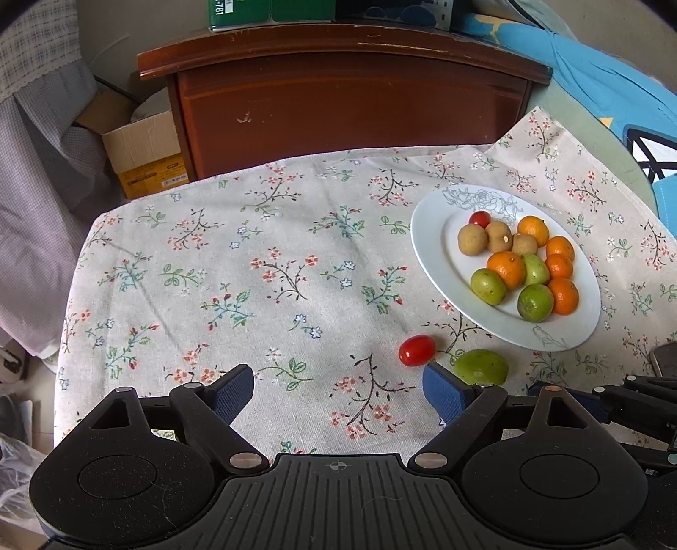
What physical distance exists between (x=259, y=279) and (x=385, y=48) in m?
0.250

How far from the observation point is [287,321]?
218mm

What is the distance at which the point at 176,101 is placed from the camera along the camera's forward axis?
0.241 m

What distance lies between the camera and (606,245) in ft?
0.922

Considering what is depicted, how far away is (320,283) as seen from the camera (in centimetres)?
23.6

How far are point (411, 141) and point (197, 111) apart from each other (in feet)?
0.828

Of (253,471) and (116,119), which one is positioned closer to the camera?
(253,471)

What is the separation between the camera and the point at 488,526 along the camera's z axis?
0.132 feet

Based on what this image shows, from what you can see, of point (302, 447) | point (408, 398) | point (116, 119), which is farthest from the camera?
point (116, 119)

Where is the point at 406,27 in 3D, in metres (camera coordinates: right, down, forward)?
(0.066, -0.261, 0.225)

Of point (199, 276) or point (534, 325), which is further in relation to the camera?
point (199, 276)

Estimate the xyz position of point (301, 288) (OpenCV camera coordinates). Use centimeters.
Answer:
(-2.8, -0.3, 23.4)

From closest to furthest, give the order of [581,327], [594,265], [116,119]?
[581,327]
[594,265]
[116,119]

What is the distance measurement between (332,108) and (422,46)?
120 mm

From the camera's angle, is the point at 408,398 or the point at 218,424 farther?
the point at 408,398

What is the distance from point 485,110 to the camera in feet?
1.098

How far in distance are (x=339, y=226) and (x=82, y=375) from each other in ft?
0.818

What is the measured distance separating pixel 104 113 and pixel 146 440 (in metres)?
0.553

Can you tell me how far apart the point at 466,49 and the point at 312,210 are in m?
0.252

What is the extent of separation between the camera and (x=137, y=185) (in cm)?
40.6

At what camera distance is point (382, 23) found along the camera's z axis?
219 millimetres

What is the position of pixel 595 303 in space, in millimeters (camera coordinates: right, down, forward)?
(240, 11, 223)

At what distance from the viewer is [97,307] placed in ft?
0.689
